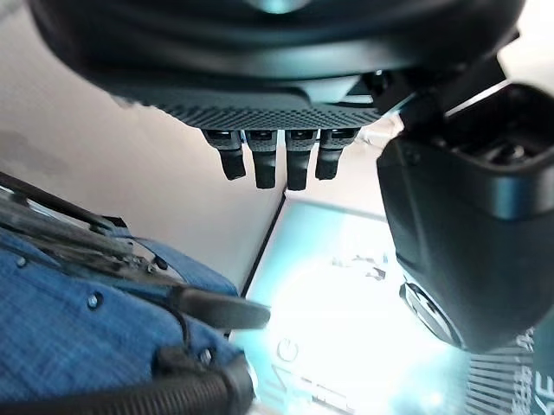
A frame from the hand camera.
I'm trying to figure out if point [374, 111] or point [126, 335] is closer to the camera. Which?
point [374, 111]
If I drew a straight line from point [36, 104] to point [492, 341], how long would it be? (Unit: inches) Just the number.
13.7
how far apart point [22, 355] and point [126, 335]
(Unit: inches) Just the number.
3.0
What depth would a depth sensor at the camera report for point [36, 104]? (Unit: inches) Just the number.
9.1
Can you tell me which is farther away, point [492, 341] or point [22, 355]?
point [22, 355]
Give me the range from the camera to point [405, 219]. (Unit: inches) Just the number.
2.4
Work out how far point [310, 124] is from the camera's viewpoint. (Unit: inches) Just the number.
2.7
